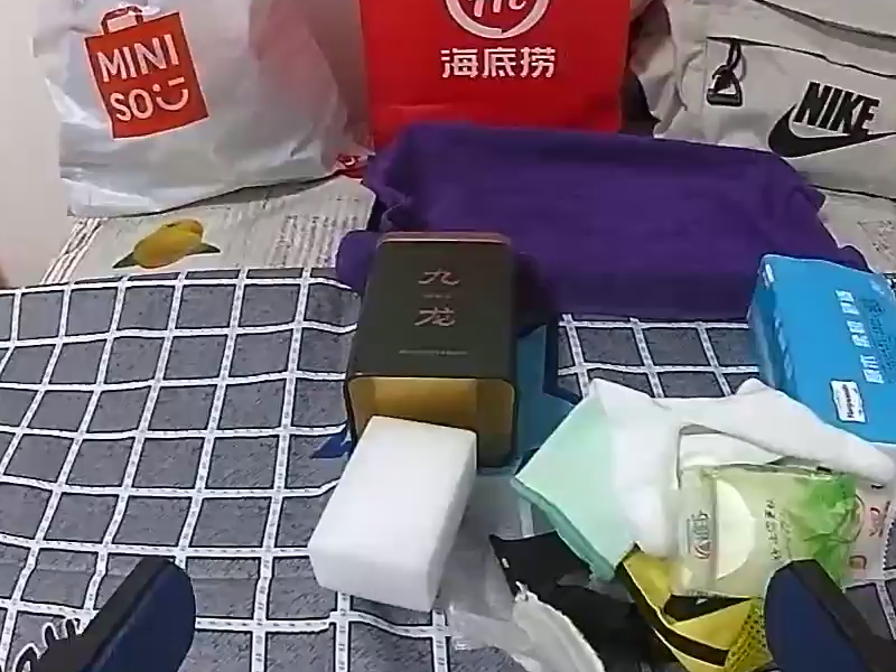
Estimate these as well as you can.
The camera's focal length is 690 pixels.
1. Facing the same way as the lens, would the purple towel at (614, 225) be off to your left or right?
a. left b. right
b. right
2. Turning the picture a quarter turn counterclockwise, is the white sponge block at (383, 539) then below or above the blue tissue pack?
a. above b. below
b. below
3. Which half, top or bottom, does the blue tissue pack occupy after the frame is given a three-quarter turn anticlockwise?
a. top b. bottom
b. bottom
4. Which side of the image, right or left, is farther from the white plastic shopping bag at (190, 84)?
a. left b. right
b. right
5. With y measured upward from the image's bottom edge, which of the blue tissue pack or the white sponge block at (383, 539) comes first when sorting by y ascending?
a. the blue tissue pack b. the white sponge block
b. the white sponge block
